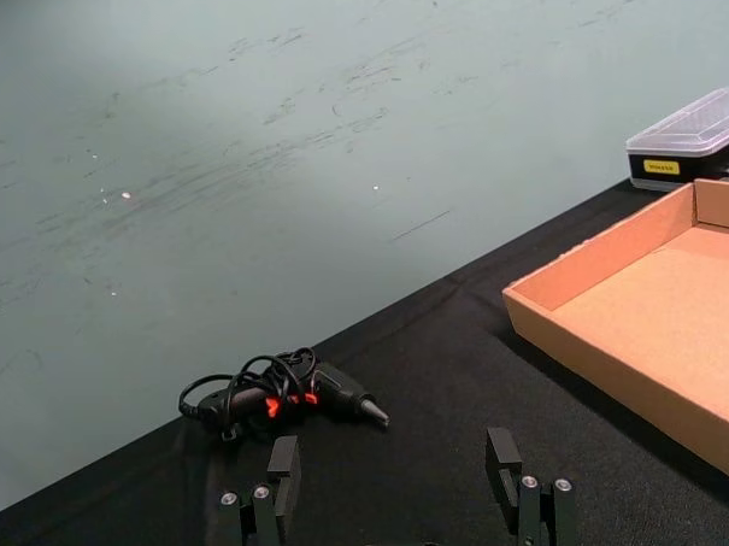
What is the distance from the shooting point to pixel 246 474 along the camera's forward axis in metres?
0.340

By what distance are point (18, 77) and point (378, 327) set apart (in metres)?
0.512

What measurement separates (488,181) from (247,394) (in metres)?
0.558

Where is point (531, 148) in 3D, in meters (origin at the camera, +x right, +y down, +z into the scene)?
(0.277, -0.206, 0.774)

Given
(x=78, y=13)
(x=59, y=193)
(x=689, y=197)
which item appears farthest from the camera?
(x=59, y=193)

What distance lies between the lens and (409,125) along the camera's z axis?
700 mm

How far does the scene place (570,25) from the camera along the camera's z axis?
28.42 inches

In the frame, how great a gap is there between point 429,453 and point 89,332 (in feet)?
1.841

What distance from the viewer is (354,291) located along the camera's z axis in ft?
2.504

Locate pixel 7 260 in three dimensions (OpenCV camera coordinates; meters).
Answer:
(-0.454, -0.015, 0.608)

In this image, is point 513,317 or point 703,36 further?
point 703,36

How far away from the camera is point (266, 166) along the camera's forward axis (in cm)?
66.1

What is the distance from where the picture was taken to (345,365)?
1.349 ft

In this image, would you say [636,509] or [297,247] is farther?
[297,247]

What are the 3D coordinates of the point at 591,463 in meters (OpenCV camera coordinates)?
(0.120, 0.101, 0.249)

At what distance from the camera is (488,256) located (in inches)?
18.95

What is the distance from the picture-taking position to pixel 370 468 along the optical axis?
0.993 feet

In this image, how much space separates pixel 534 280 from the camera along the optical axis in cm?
35.4

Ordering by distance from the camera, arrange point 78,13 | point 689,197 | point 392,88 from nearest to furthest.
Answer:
point 689,197 < point 78,13 < point 392,88

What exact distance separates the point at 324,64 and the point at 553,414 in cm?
53.8

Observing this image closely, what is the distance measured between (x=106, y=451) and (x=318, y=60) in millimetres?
653

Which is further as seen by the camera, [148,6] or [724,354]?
[148,6]

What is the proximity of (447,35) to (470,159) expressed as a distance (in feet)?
0.609
